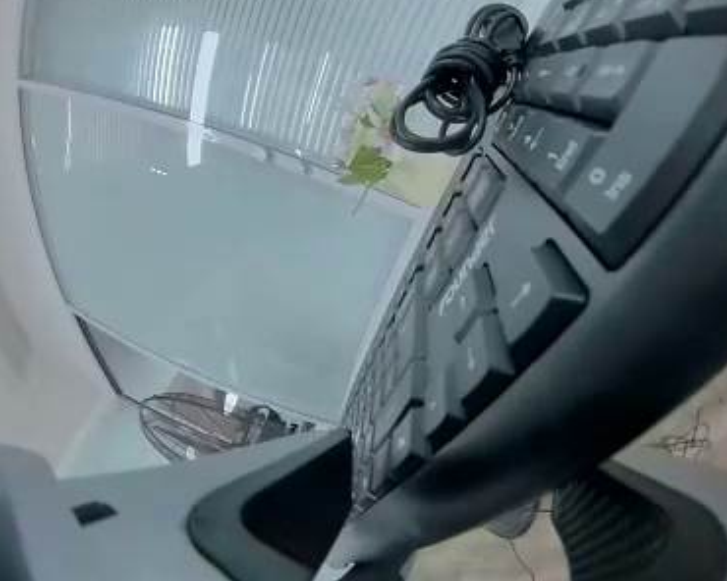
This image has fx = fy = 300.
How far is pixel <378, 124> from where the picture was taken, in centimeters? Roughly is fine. It's about 34 centimeters away.
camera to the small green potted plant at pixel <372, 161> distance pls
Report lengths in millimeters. I'd estimate 375 millimeters.
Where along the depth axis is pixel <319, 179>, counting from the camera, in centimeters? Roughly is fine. Its depth is about 65 centimeters.
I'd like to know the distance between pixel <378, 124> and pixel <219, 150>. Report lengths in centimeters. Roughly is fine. That's roughly 52 centimeters.
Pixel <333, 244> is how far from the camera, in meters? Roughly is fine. It's 0.77 meters away.
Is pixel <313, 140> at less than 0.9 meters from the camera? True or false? true
